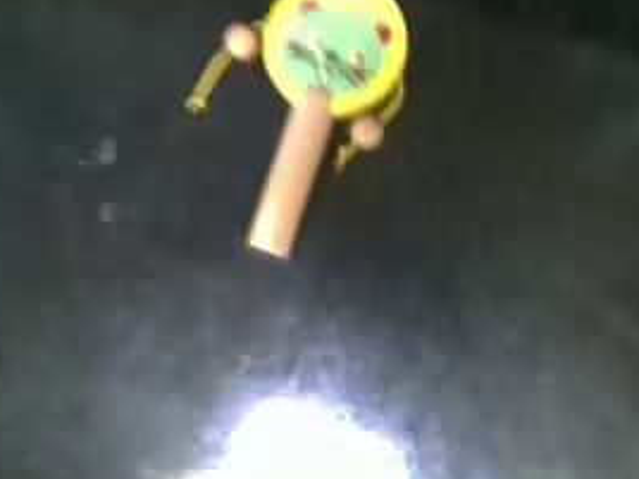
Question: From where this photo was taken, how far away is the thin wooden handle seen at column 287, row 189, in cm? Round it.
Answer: ~27 cm

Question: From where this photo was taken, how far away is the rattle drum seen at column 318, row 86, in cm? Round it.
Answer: ~26 cm

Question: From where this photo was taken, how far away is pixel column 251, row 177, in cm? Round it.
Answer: ~28 cm

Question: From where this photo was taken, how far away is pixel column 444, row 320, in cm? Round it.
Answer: ~27 cm

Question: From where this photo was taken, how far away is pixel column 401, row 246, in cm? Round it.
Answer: ~28 cm

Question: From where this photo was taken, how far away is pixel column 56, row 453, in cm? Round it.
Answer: ~29 cm

